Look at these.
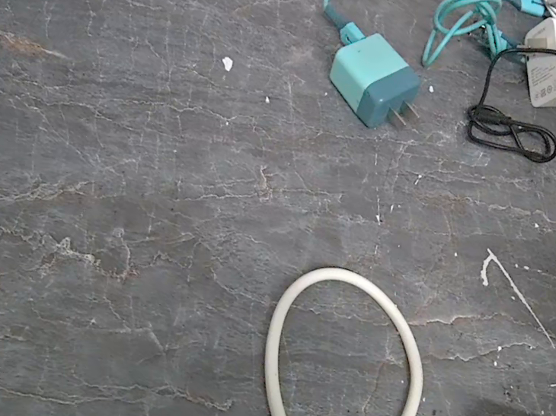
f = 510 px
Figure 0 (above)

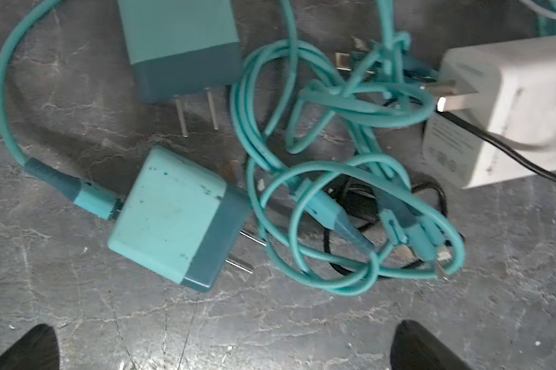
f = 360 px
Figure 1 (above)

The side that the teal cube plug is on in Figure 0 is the right.
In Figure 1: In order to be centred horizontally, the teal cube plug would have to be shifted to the right.
